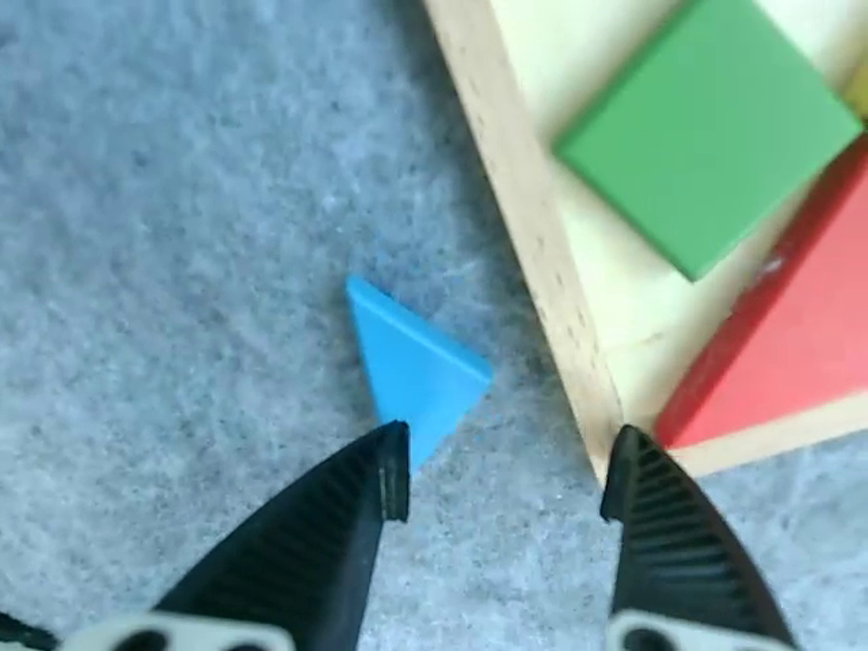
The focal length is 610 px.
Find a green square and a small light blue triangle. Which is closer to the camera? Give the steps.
Green square: at (719, 121), depth ≈ 9.6 cm
Small light blue triangle: at (426, 380), depth ≈ 11.7 cm
Compare the depths: 9.6 < 11.7
Answer: green square
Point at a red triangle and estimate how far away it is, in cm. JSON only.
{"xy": [788, 353], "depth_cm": 11.4}
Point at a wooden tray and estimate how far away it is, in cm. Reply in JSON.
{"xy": [625, 322], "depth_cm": 11.9}
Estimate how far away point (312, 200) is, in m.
0.113
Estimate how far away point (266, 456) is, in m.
0.137
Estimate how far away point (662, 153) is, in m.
0.098
